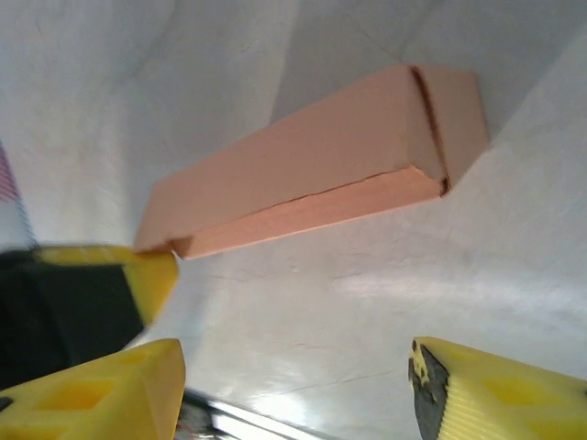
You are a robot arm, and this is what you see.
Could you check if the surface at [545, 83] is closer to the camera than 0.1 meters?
No.
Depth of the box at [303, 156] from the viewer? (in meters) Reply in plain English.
The distance from the camera to the box at [303, 156] is 0.128 meters.
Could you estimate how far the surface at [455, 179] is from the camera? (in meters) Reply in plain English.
The surface at [455, 179] appears at a camera distance of 0.117 meters.
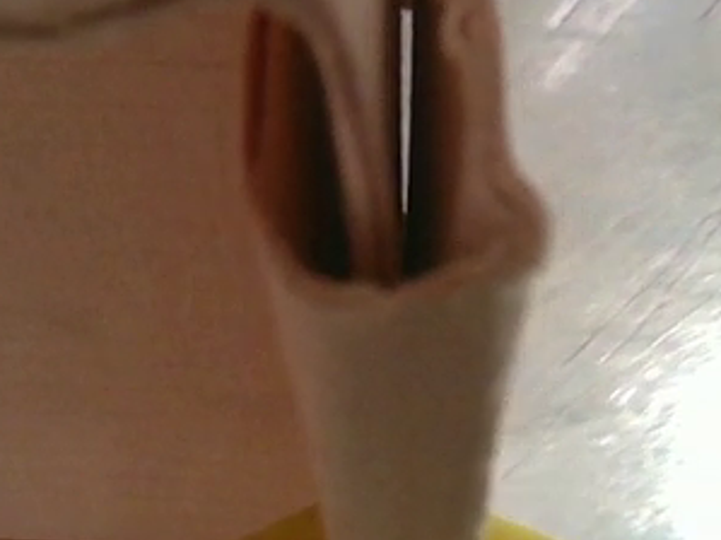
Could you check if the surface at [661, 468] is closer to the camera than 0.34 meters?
Yes.
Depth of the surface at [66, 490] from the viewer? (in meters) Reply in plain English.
The distance from the camera to the surface at [66, 490] is 0.113 meters.
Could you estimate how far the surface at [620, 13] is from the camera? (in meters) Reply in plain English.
The surface at [620, 13] appears at a camera distance of 0.081 meters.
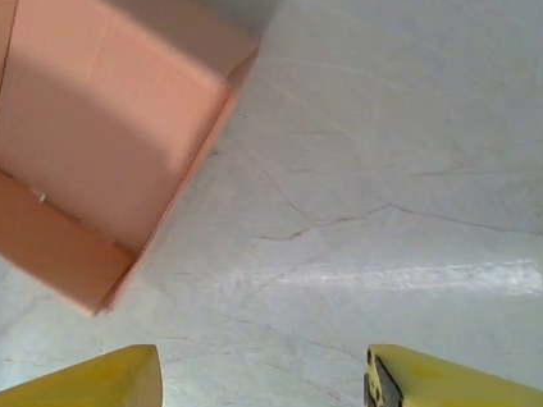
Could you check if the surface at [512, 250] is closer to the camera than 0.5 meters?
Yes.
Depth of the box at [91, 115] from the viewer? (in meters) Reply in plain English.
The distance from the camera to the box at [91, 115] is 0.231 meters.
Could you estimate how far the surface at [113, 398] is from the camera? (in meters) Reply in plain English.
The surface at [113, 398] appears at a camera distance of 0.071 meters.
